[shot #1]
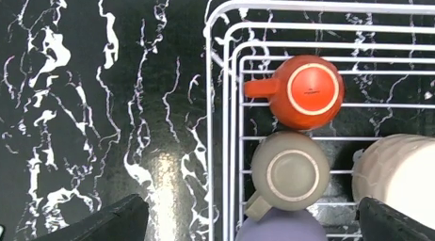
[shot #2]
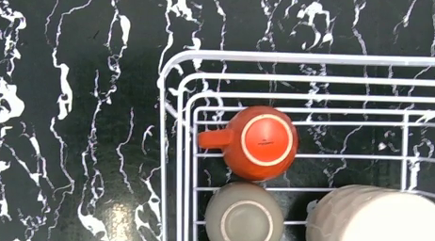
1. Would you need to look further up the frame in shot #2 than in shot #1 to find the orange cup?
no
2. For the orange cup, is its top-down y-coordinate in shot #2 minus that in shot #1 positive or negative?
positive
